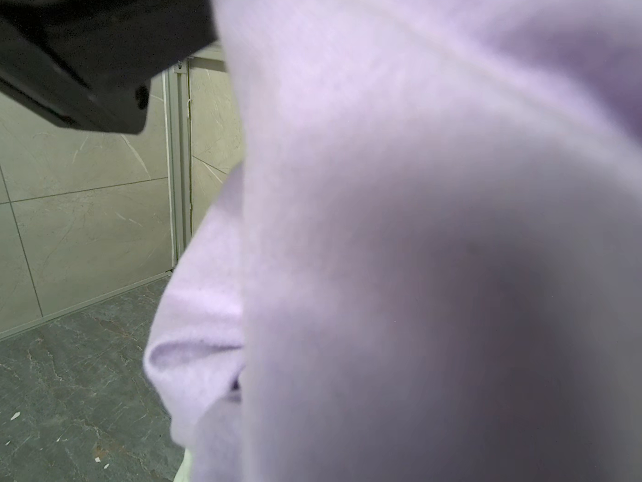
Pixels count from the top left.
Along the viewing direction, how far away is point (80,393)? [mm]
Roughly 401 mm from the viewpoint.
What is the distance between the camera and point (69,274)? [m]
Looks like 0.56 m.
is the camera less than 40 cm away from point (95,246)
No
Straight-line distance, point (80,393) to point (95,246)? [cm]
Around 28 cm, point to point.
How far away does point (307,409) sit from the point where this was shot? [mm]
44 mm, roughly.
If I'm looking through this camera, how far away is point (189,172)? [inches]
Point (189,172) sits about 25 in away.
